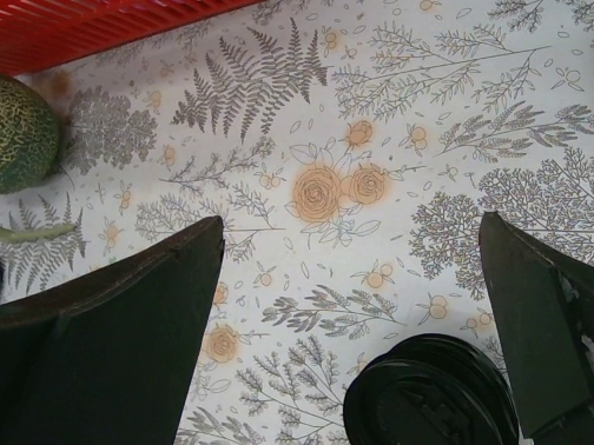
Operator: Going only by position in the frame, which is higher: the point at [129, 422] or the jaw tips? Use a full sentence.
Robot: In the frame, the jaw tips appear higher than the point at [129, 422].
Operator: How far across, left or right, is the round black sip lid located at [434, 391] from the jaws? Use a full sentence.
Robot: To be in line with the round black sip lid located at [434, 391], the fingertips should slide 4.5 centimetres right.
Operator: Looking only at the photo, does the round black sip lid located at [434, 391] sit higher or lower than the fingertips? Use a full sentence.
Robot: The round black sip lid located at [434, 391] is lower in the photo.
